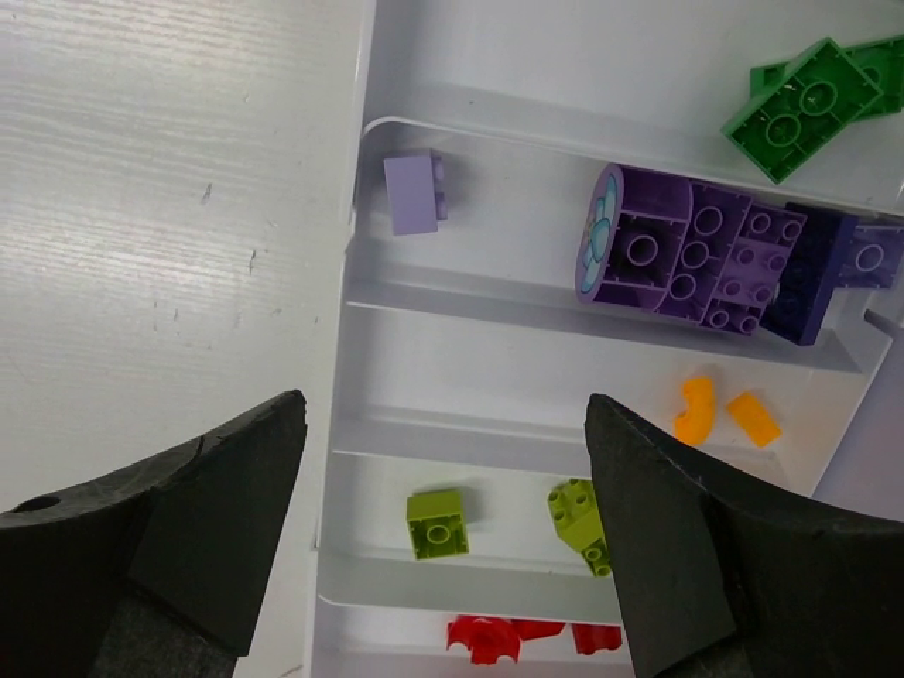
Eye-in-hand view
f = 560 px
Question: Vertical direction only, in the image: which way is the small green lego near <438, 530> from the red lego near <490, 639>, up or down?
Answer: Up

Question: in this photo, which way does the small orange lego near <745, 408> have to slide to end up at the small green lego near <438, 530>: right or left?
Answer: Left

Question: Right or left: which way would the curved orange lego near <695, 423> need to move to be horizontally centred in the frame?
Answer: Left

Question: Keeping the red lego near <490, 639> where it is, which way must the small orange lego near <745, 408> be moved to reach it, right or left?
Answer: Left

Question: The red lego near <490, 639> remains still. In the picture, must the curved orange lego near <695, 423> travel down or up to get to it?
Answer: Down

